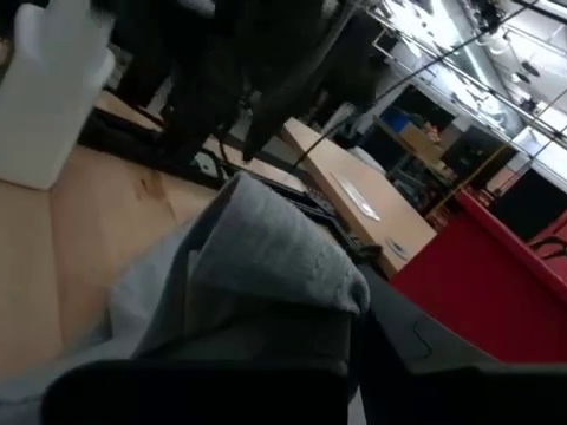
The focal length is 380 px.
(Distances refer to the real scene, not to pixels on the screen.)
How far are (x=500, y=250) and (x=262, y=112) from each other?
1.308 feet

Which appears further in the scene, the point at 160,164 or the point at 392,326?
the point at 160,164

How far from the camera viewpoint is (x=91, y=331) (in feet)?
0.92

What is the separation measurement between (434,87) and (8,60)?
4.92 metres

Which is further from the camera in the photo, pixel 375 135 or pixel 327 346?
pixel 375 135

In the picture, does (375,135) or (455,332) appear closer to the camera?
(455,332)

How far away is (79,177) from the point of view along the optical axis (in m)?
0.40

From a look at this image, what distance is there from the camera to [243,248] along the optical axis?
0.275 ft

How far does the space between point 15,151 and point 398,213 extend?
3.466ft

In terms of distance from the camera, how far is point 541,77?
381.6cm

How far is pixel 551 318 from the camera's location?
1.486ft

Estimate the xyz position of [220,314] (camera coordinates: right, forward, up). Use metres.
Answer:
(-0.014, 0.089, -0.023)

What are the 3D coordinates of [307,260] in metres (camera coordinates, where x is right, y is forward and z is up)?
(0.005, 0.083, -0.010)

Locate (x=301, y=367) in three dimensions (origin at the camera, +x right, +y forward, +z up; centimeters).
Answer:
(0.2, 3.5, -1.4)

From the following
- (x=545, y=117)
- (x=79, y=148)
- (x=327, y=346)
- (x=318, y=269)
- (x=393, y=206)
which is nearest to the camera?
(x=327, y=346)

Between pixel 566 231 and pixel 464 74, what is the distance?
2.17m

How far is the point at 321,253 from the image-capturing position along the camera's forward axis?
0.279 ft

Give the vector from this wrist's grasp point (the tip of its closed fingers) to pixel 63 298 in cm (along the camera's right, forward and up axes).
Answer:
(-17.7, 17.8, -4.3)

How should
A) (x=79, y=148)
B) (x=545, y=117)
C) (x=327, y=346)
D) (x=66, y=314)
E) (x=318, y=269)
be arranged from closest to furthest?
(x=327, y=346), (x=318, y=269), (x=66, y=314), (x=79, y=148), (x=545, y=117)

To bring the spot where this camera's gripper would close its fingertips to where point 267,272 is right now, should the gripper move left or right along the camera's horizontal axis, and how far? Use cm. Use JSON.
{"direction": "left", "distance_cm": 2.2}

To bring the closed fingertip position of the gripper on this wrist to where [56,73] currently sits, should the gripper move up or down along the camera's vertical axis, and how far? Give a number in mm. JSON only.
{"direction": "up", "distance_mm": 123}

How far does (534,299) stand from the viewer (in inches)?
18.36

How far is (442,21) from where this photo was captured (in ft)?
13.87

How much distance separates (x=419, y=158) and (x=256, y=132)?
3.75 m

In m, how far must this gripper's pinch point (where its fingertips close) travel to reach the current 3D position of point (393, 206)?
1.19

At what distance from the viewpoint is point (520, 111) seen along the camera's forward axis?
4.03 metres

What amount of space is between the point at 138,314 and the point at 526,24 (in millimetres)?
4476
